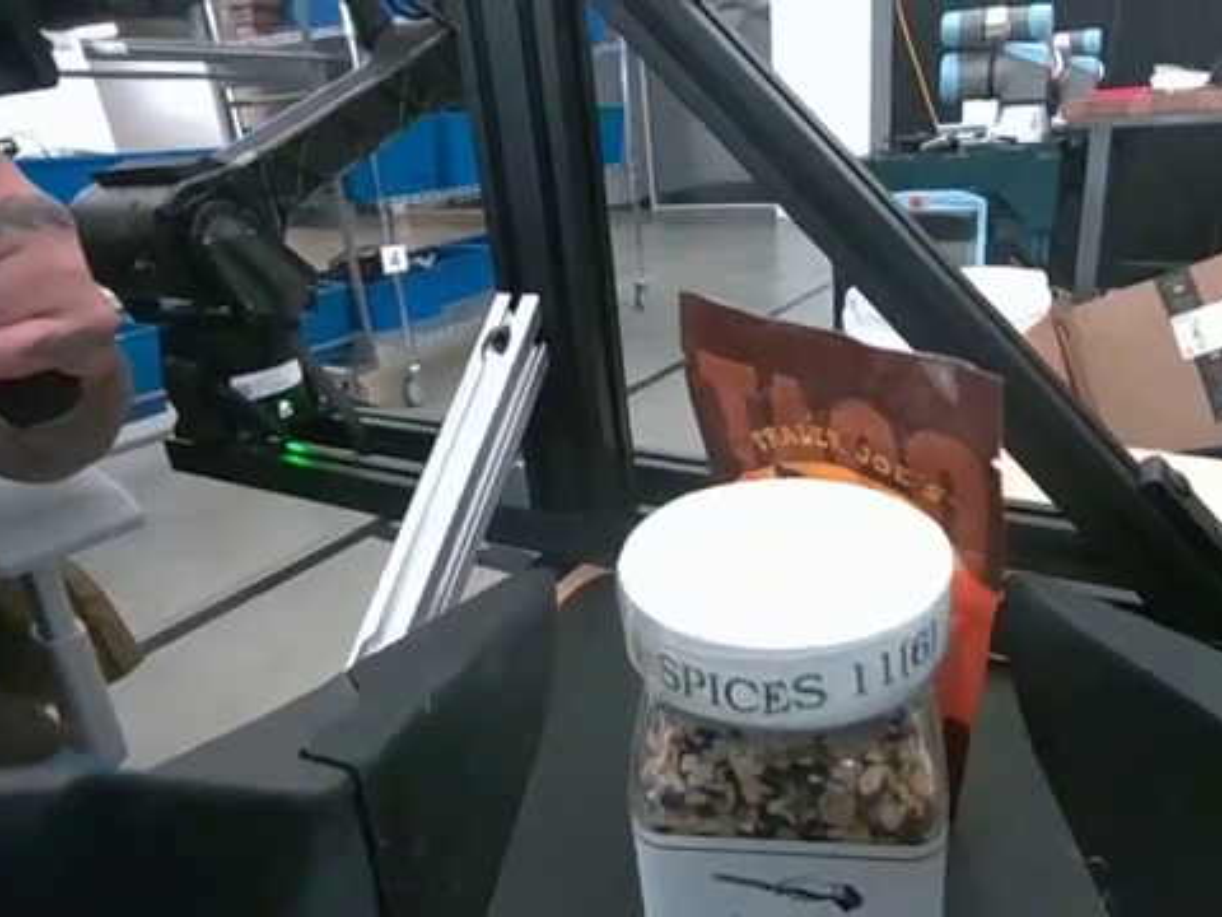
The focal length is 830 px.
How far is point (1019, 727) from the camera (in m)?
0.225
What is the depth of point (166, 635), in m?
1.857
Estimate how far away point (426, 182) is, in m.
3.397
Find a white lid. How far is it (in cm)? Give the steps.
Location: (787, 689)
Endpoints: (622, 603), (948, 603)
Size in the image = 948 - 622 = 326 px
Physical size ≈ 4.0 cm
Distance = focal length × physical size / size in the image = 830 × 4.0 / 326 = 10.2 cm
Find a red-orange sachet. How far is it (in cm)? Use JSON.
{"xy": [854, 426], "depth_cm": 15.6}
